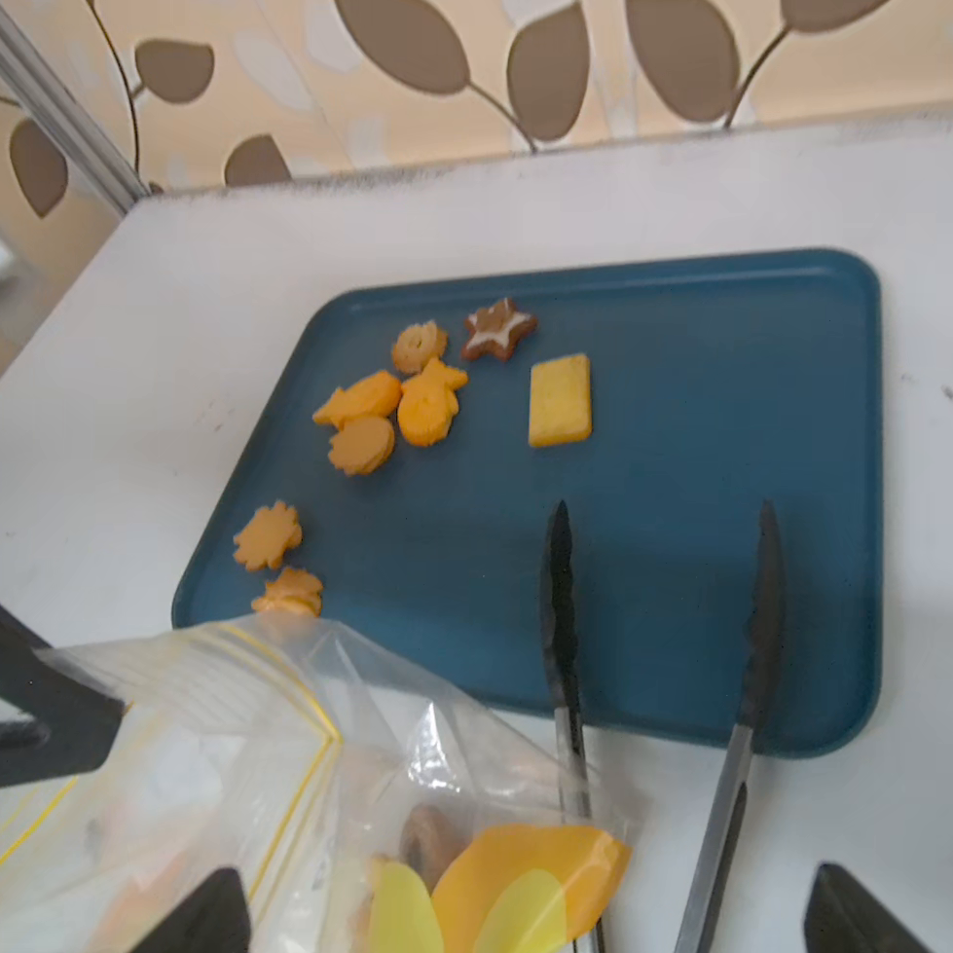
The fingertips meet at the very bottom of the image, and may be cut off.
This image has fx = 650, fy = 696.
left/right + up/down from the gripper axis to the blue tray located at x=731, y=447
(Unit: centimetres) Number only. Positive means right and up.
11.0, -2.5
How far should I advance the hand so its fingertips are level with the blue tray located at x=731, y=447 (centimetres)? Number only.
26.1
